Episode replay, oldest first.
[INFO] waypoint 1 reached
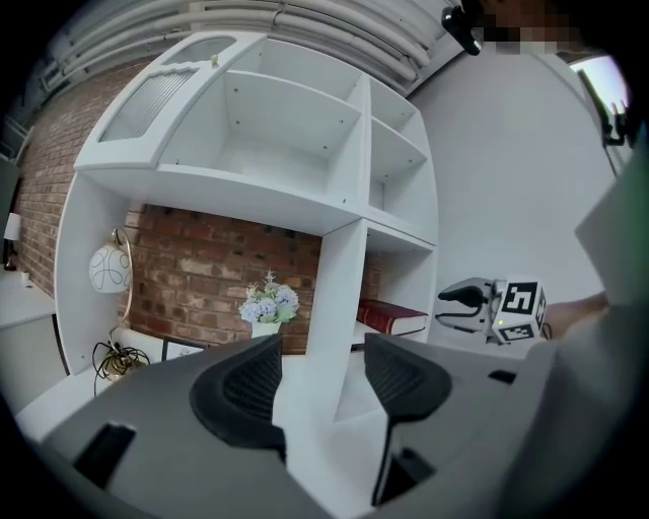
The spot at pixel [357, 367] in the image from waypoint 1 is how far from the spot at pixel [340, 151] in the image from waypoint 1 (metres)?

0.787 m

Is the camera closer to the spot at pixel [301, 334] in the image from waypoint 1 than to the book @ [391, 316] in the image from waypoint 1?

no

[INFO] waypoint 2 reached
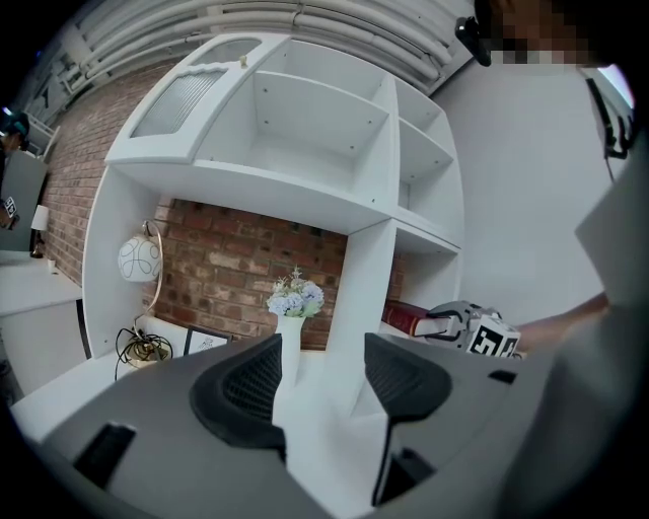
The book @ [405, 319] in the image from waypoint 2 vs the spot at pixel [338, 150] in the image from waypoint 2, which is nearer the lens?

the book @ [405, 319] in the image from waypoint 2

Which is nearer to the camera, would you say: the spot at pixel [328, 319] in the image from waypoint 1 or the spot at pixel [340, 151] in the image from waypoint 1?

the spot at pixel [328, 319] in the image from waypoint 1

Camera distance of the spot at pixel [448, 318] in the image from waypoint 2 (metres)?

0.331 m

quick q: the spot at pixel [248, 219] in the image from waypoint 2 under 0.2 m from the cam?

no

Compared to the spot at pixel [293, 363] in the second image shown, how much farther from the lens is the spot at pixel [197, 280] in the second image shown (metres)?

0.081 m

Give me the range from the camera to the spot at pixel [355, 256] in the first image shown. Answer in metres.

0.310 m

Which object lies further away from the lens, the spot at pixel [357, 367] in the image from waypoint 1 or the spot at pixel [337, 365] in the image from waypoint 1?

the spot at pixel [357, 367] in the image from waypoint 1

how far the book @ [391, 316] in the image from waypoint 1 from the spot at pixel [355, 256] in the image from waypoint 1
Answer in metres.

0.163 m

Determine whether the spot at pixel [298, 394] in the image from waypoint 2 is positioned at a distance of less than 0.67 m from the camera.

yes

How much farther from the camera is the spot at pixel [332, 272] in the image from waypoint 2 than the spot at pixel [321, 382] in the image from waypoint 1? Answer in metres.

0.246 m

